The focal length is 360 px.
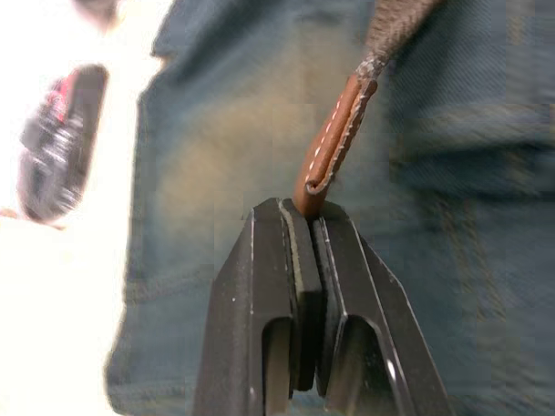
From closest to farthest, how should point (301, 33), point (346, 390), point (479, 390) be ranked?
point (346, 390)
point (479, 390)
point (301, 33)

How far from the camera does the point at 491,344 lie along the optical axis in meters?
0.106

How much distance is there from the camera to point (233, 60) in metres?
0.239

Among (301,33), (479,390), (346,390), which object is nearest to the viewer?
(346,390)

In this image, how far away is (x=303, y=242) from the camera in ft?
0.224

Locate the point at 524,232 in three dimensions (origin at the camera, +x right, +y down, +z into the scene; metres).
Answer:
(0.076, 0.008, 0.110)

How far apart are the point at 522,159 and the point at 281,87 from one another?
0.135m

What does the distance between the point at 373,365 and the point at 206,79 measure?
23.9 cm

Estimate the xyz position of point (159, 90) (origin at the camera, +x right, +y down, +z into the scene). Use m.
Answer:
(-0.096, -0.095, 0.287)

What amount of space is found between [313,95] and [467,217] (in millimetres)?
108

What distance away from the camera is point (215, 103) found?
239 mm

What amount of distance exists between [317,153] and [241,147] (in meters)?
0.148

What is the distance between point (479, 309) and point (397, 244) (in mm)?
32

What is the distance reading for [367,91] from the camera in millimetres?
73

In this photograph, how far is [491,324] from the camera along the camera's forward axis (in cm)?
10.8

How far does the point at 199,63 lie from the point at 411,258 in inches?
8.35

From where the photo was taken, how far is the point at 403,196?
0.129 meters

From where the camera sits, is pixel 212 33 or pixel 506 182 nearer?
pixel 506 182

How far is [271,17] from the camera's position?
222 mm

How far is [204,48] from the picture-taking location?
25.5cm

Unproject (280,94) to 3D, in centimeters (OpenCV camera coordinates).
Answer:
(0.1, -6.6, 20.7)

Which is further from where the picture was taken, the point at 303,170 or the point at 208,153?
the point at 208,153

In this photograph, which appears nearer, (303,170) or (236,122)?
(303,170)
